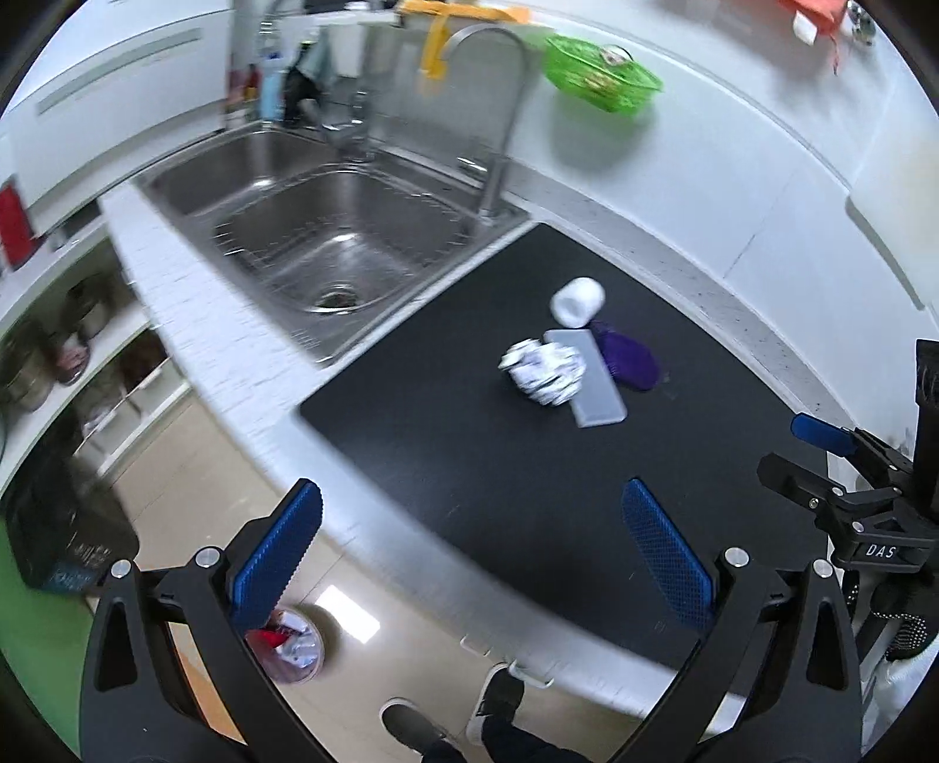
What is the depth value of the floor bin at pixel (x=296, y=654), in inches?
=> 25.4
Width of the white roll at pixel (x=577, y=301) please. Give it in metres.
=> 0.046
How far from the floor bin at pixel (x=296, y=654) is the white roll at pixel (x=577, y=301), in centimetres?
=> 100.1
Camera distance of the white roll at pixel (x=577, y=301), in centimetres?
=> 35.1
